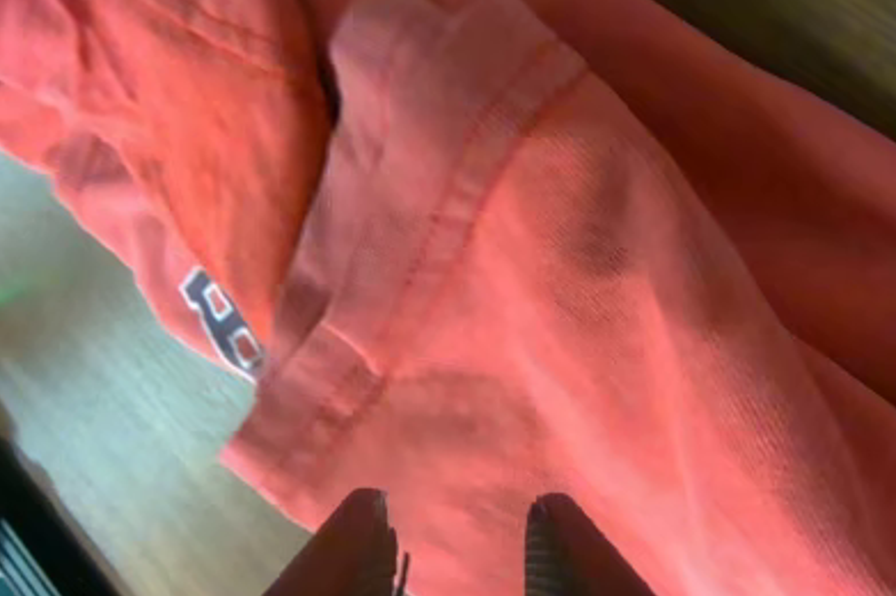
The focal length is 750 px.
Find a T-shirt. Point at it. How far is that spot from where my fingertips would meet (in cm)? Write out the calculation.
Where the fingertips would meet: pixel (454, 527), depth ≈ 9.5 cm
T-shirt: pixel (603, 283), depth ≈ 11.9 cm
Forward = object depth − fingertip depth = 11.9 − 9.5 = 2.4 cm
Right of the fingertips ≈ 2.4 cm
Down from the fingertips ≈ -3.0 cm
Distance = √(forward² + right² + down²) = √(2.4² + 2.4² + (-3.0)²) = 4.5 cm
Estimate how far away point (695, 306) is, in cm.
11.0
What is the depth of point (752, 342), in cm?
10.8
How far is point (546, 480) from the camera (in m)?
0.148
